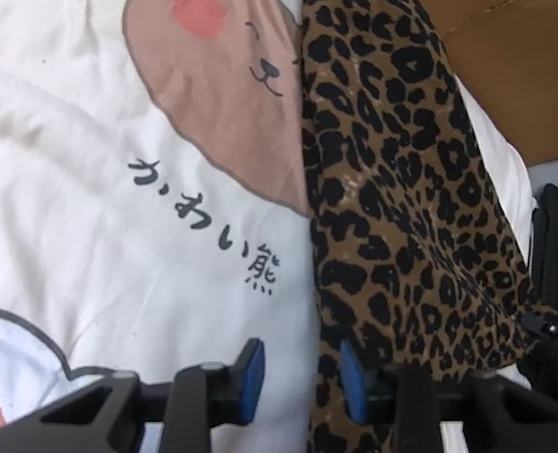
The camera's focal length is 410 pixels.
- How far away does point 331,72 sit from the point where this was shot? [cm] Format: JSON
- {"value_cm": 23.8}
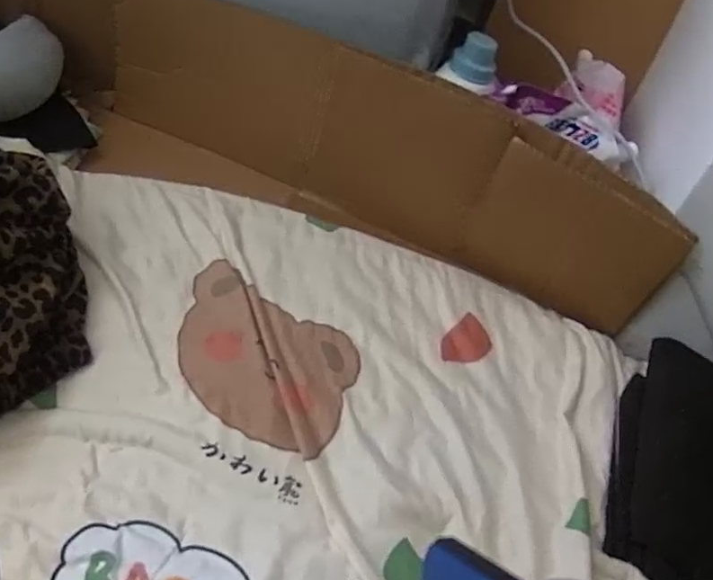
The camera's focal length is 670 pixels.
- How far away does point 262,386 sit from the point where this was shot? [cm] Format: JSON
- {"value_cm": 55.0}
